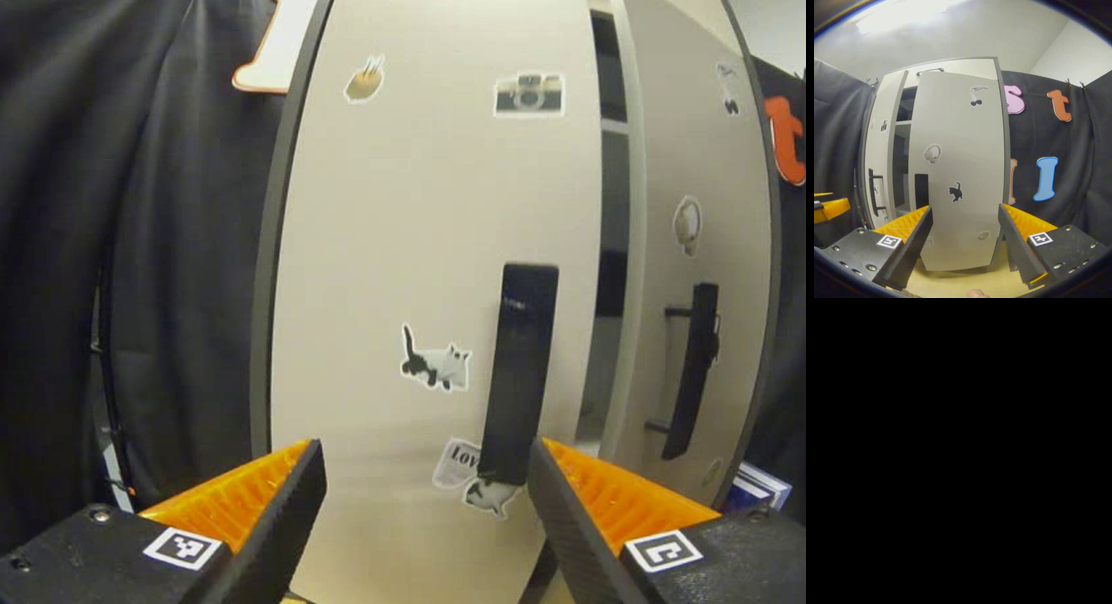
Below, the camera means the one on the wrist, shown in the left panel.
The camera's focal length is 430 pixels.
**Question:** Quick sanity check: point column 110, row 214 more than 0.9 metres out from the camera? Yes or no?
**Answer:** no

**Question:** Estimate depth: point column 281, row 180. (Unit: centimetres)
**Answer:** 33.0

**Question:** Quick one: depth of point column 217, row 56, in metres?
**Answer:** 0.655

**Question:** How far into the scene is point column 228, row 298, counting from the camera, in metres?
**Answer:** 0.719

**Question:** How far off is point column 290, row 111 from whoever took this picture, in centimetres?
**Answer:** 32.8

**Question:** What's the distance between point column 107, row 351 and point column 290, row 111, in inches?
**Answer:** 24.8

